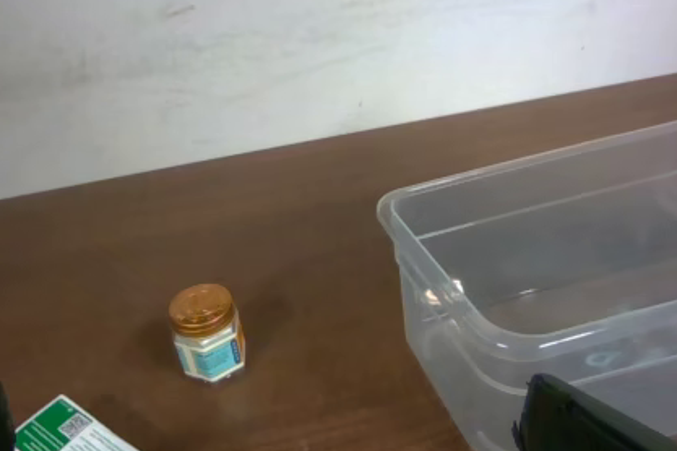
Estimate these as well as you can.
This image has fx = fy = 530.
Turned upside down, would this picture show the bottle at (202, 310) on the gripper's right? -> yes
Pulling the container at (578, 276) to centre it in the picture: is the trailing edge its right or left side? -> right
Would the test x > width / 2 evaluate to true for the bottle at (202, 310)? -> no
